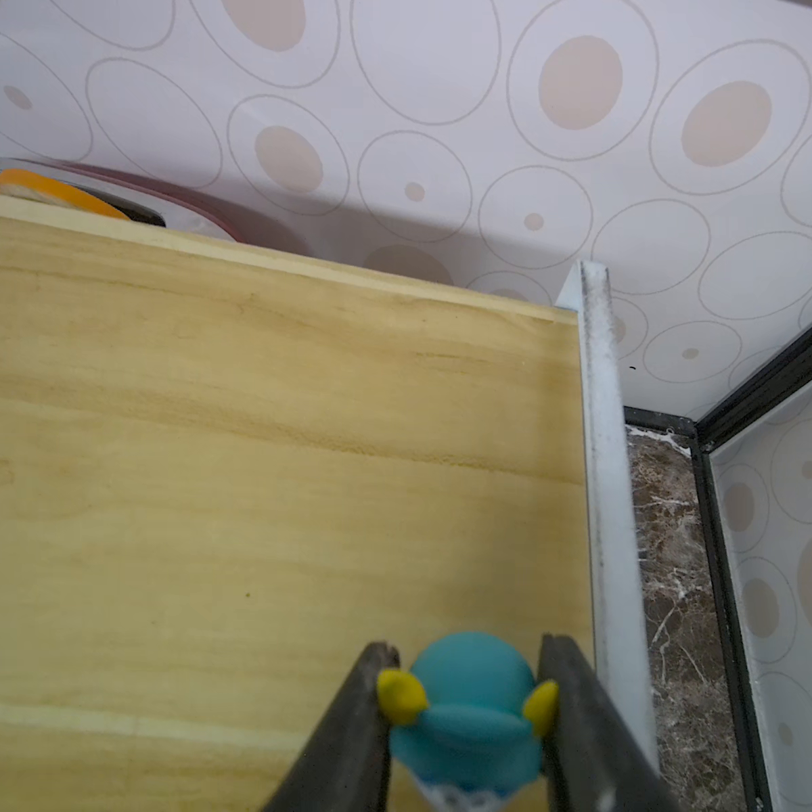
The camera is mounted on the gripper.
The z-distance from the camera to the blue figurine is 3.0 inches.
